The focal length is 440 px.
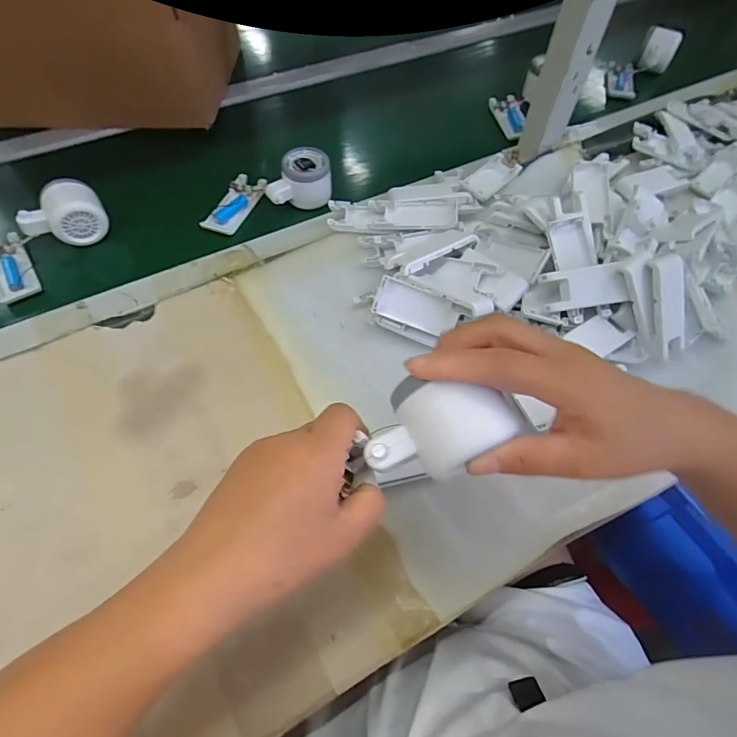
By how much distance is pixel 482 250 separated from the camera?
19.94 inches

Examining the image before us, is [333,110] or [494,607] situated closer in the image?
[494,607]

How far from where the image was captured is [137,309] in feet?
1.582

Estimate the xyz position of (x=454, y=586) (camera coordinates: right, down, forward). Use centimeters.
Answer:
(6.7, 17.1, 34.7)

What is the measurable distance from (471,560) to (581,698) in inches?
4.32

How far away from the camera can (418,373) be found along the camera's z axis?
22.5cm

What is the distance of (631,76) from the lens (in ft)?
2.494

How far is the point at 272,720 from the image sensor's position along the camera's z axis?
30.5 cm

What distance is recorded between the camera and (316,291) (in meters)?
0.488

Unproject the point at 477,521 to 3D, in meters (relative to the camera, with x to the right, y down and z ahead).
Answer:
(0.091, 0.127, 0.367)

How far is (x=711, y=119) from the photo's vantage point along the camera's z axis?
649 millimetres

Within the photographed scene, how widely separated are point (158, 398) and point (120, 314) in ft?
0.388

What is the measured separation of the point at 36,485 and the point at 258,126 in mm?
751

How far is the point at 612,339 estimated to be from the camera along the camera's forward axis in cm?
44.0

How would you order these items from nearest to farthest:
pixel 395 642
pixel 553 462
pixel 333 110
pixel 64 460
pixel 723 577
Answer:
pixel 553 462, pixel 395 642, pixel 64 460, pixel 723 577, pixel 333 110

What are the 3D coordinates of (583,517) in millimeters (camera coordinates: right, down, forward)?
(183, 127, 376)

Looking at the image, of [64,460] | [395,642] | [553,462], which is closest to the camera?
[553,462]

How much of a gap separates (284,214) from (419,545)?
0.429 m

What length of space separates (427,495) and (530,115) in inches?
21.49

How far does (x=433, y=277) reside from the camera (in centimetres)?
49.0

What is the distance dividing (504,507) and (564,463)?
0.547ft

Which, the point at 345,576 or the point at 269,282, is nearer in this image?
the point at 345,576
